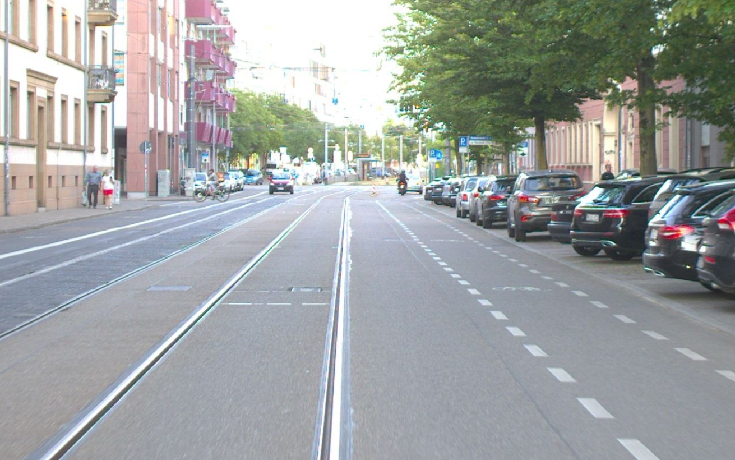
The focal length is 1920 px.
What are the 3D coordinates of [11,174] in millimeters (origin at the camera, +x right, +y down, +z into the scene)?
(-10783, -1685, 58190)

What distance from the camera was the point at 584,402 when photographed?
1264cm

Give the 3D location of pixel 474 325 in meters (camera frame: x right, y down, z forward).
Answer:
(1.03, 0.91, 18.55)

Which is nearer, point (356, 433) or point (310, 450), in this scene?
point (310, 450)

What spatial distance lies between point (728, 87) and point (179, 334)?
44.0ft

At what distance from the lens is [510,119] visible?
70.8 meters

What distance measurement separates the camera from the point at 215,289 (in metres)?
23.1

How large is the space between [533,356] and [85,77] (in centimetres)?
5876

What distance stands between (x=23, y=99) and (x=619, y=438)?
5002cm

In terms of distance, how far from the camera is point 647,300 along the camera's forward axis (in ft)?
73.6

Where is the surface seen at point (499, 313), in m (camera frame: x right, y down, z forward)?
(1.37, 0.87, 20.10)

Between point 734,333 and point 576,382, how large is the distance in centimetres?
500

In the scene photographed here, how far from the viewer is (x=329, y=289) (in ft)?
76.4

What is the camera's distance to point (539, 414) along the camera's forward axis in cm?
1200

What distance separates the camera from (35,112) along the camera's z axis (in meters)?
62.1

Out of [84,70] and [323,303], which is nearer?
[323,303]

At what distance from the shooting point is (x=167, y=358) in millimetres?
14918

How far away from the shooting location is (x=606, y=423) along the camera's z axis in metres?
11.6

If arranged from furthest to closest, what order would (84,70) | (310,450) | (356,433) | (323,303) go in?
(84,70)
(323,303)
(356,433)
(310,450)

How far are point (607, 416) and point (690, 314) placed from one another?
900cm

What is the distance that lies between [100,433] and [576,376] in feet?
15.3

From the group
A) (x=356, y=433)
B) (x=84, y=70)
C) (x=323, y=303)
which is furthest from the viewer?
(x=84, y=70)
